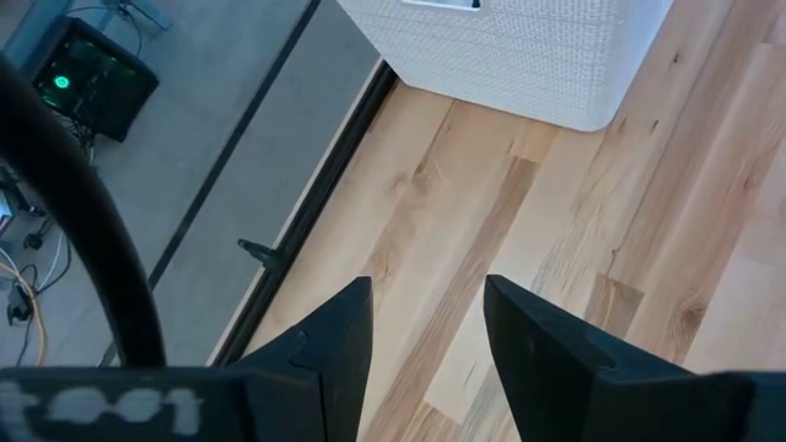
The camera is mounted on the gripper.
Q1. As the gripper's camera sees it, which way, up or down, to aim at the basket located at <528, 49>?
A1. up

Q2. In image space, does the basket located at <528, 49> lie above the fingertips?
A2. yes

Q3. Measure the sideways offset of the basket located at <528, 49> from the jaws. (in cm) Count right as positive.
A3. +9.6

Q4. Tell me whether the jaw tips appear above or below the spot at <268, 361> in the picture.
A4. above

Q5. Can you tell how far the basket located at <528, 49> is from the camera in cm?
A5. 31.9

